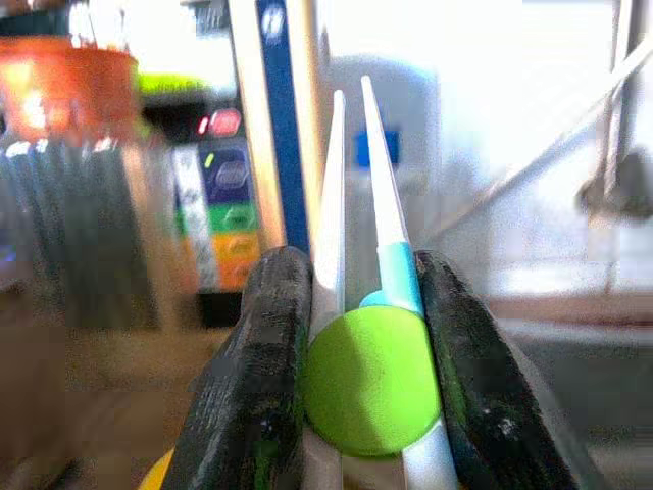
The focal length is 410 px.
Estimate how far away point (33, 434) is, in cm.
22.8
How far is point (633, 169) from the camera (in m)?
0.376
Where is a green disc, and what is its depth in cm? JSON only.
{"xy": [370, 388], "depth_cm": 7.0}
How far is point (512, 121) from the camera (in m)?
0.429
